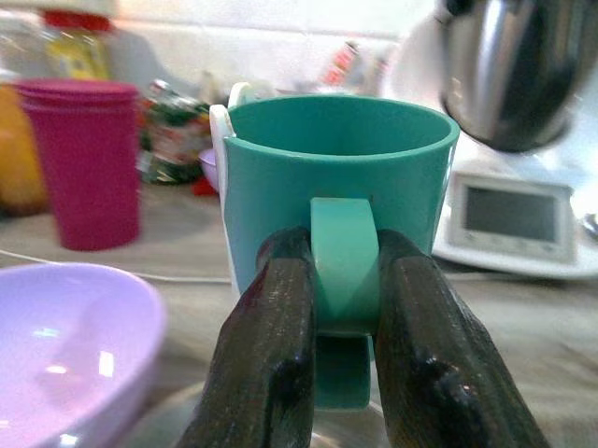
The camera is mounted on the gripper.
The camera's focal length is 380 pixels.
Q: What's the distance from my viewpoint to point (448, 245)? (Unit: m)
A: Roughly 0.392m.
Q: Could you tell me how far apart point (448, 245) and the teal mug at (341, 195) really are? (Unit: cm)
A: Roughly 33.1cm.
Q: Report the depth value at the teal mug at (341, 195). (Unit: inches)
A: Roughly 3.8in.
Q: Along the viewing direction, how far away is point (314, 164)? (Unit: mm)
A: Roughly 92mm.
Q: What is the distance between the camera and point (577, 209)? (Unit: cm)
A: Roughly 38.9cm.
